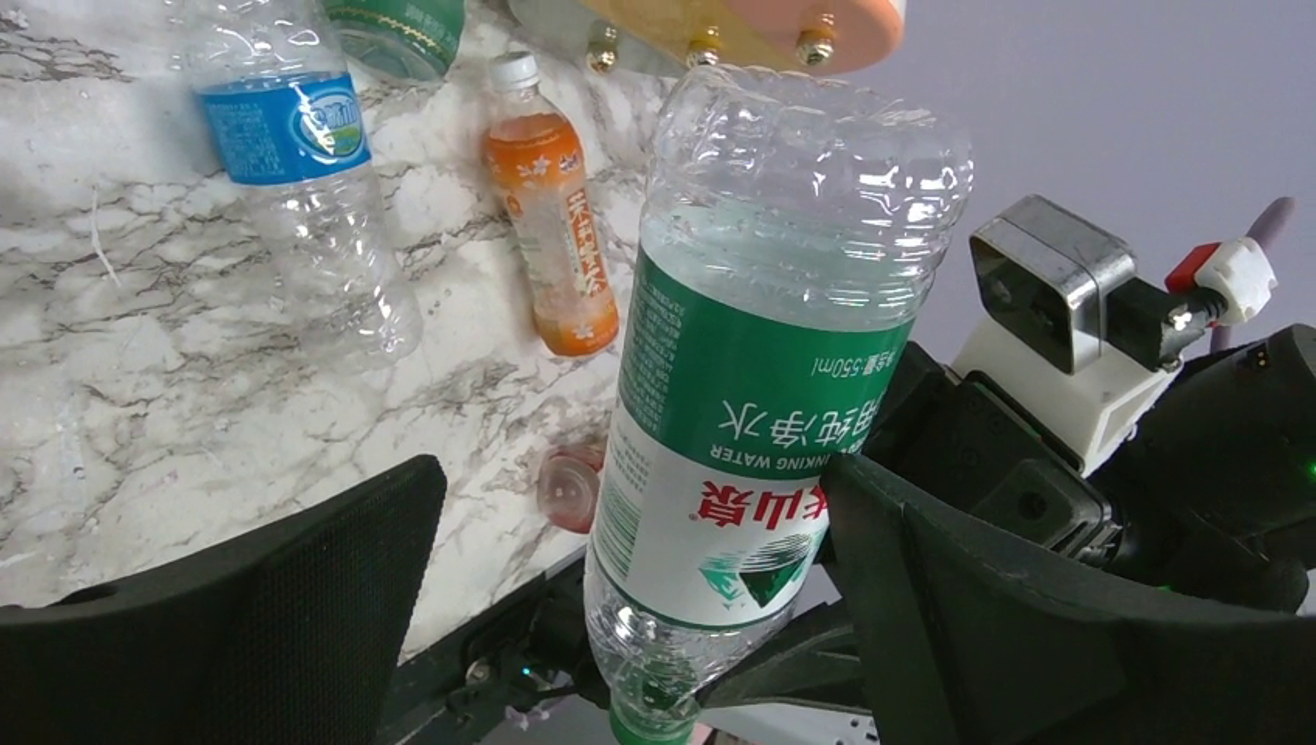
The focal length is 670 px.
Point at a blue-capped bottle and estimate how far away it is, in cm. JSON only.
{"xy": [267, 65], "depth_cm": 29.8}
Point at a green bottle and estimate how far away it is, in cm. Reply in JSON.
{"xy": [399, 34], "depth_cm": 33.0}
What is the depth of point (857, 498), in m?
0.13
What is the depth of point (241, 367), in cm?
34.8
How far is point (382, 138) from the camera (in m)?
0.39
